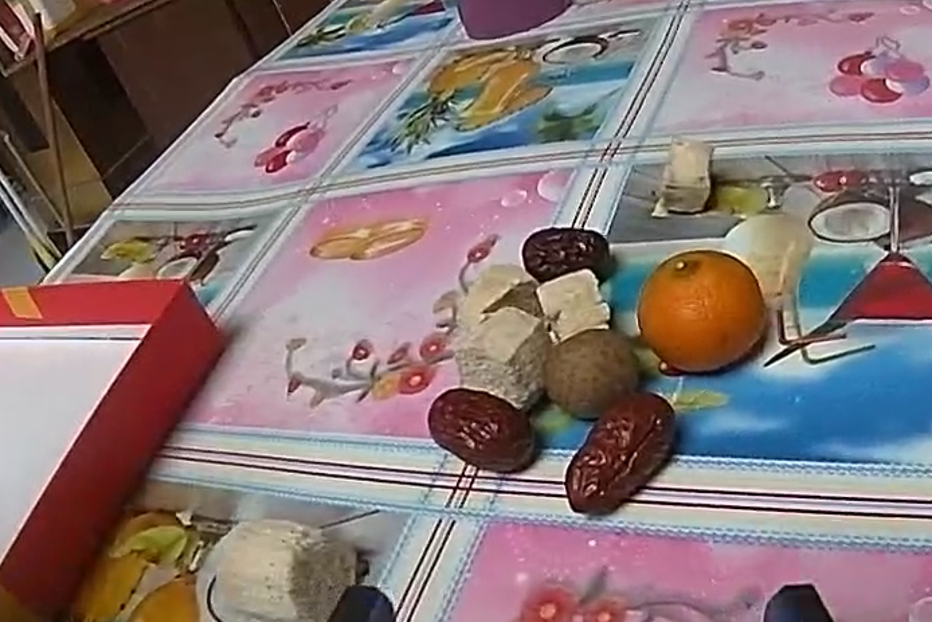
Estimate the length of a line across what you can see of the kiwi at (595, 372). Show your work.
Physical size ≈ 2.3 cm
Edges: (548, 393), (635, 356)
Apparent size = √((635 - 548)² + (393 - 356)²) = 95 px
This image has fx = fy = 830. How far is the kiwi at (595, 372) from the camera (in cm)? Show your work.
Distance = focal length × physical size / apparent size = 830 × 2.3 / 95 = 20.1 cm
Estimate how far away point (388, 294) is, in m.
0.28
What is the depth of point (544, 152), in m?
0.31
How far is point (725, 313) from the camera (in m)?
0.20
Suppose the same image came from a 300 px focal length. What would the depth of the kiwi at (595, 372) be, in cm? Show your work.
Distance = focal length × physical size / apparent size = 300 × 2.3 / 95 = 7.3 cm
